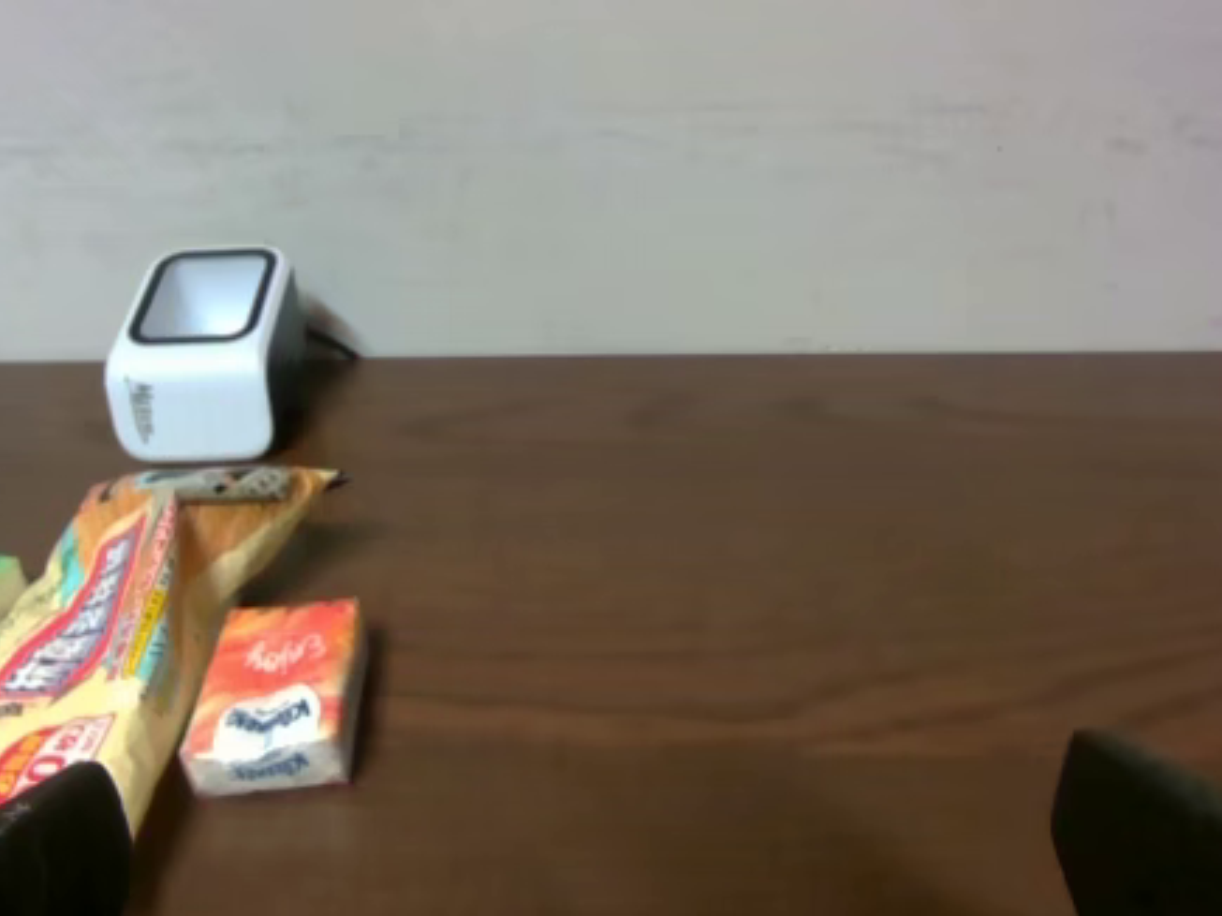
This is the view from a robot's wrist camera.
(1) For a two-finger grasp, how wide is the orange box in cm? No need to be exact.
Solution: 5 centimeters
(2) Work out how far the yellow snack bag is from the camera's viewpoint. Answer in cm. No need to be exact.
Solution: 30 centimeters
